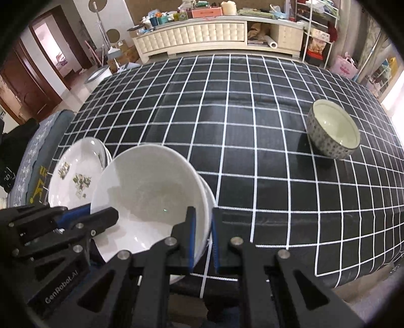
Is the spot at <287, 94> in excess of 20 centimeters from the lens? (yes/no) yes
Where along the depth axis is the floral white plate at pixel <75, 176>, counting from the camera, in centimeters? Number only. 22.7
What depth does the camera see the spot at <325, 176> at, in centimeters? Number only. 18.5
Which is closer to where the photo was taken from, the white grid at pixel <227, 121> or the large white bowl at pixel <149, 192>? large white bowl
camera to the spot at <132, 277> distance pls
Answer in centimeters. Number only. 6.0
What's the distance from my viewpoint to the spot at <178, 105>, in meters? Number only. 0.289
